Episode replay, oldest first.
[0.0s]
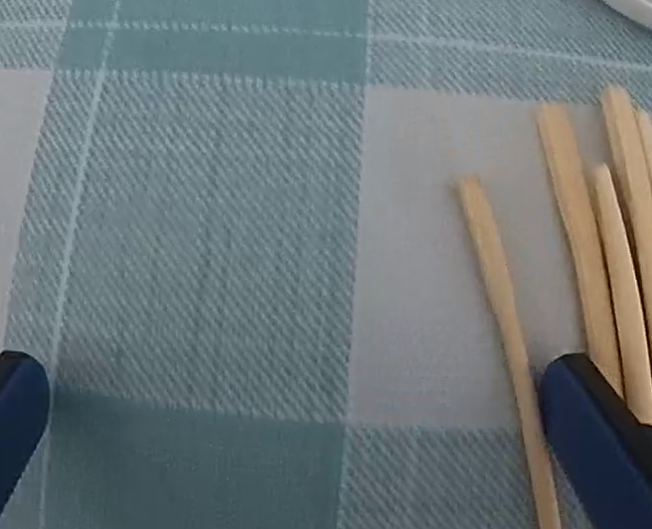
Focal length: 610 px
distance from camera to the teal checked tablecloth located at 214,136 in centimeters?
12.6
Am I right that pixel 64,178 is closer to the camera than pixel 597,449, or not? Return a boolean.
False
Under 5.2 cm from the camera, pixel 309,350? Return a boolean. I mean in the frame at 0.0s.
False
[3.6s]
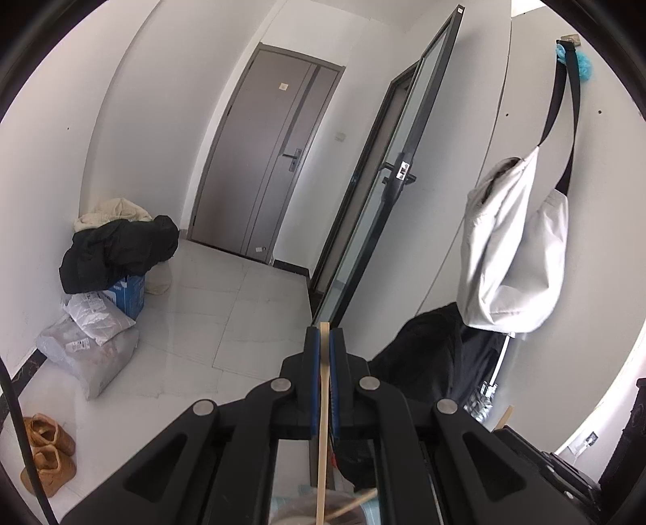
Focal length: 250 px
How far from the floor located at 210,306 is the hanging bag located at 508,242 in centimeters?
147.1
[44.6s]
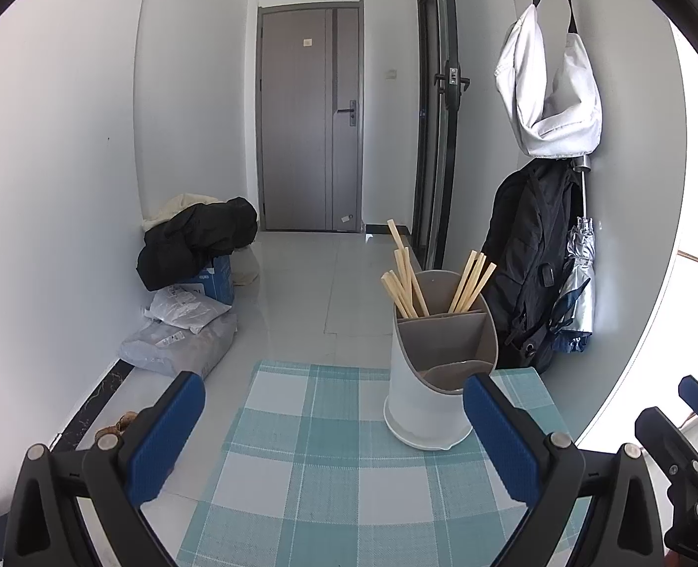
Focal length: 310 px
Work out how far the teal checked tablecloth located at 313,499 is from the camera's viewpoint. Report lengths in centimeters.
24.9
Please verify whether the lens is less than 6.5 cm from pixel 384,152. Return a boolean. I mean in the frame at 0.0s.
False
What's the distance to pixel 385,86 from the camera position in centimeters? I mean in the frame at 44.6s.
200.8
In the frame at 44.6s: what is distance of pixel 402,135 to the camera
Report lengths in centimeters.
218.3
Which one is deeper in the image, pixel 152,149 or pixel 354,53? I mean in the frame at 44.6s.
pixel 354,53
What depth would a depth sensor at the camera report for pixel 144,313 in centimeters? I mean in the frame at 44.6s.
103.7
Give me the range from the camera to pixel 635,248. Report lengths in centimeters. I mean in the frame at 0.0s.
12.2
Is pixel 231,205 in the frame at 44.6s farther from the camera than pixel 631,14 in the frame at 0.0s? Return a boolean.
True
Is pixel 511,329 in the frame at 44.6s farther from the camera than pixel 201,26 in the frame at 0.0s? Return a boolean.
True
